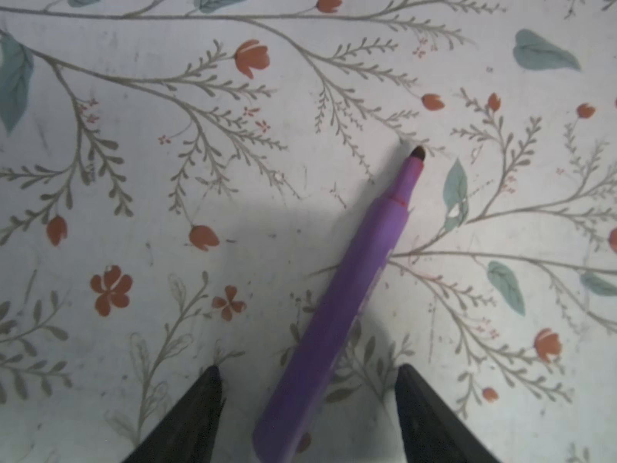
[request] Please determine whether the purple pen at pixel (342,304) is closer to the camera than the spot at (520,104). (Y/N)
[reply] Y
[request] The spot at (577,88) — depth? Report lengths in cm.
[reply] It's 11.6 centimetres away.
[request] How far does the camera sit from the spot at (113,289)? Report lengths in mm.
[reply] It's roughly 101 millimetres from the lens.
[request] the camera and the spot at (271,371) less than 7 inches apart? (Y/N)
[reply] Y
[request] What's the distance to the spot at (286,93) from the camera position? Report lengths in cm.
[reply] The camera is 11.1 centimetres from the spot at (286,93).
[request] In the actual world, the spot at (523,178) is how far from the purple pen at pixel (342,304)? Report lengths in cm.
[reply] Roughly 9.5 centimetres in a straight line.
